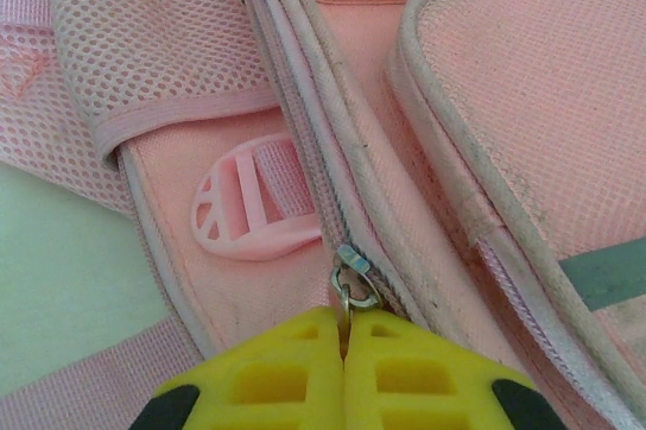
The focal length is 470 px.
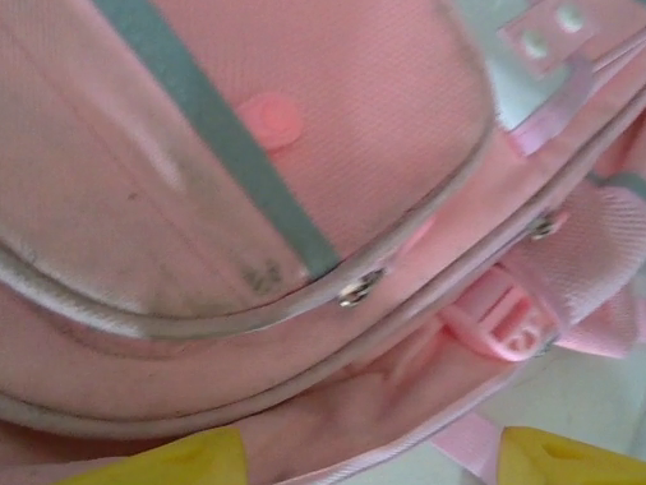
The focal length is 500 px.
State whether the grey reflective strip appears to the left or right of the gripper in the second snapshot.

left

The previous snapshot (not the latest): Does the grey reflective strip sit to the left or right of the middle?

right

